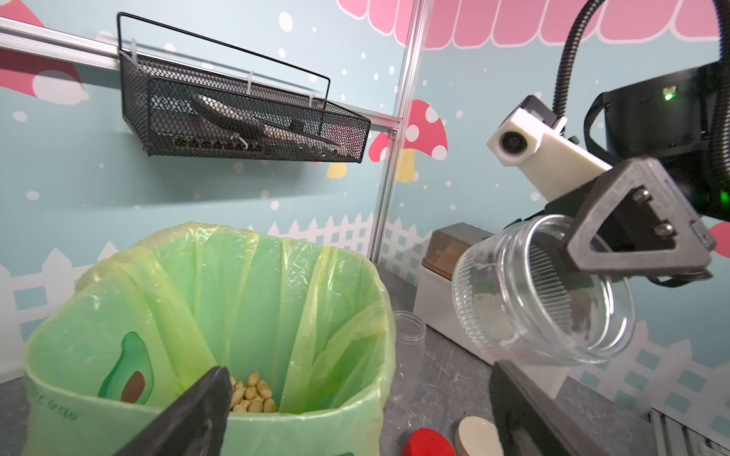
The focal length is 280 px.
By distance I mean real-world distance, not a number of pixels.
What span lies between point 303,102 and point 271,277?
40.5 centimetres

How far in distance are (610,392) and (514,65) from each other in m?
0.716

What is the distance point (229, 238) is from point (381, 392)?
227 mm

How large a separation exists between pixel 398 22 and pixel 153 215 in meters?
0.749

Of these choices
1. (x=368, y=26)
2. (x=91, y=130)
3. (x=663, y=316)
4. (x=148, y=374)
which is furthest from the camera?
(x=368, y=26)

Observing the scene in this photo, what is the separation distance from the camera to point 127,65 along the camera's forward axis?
1.121 ft

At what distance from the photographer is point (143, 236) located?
1.567 ft

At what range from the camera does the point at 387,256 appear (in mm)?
985

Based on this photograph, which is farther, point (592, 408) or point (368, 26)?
point (368, 26)

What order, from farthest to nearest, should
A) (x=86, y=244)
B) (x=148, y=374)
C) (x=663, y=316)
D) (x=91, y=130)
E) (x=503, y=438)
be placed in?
(x=663, y=316), (x=86, y=244), (x=91, y=130), (x=148, y=374), (x=503, y=438)

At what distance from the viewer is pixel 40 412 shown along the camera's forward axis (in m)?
0.127

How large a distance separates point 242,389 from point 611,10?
34.42 inches

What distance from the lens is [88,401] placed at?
12.3cm

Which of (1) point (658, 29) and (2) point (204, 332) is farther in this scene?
(1) point (658, 29)

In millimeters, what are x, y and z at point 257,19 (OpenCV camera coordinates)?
(-201, -363, 515)

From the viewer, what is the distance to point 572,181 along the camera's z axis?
232mm

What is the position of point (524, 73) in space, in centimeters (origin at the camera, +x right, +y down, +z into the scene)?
(37.1, -33.7, 66.4)

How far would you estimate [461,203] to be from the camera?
2.590ft

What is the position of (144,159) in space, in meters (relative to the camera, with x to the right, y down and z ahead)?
(-0.360, -0.106, 0.449)

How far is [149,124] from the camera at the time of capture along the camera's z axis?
303 mm

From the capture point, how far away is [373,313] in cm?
23.8

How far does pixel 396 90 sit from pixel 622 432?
0.879 metres

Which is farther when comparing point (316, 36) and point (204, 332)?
point (316, 36)
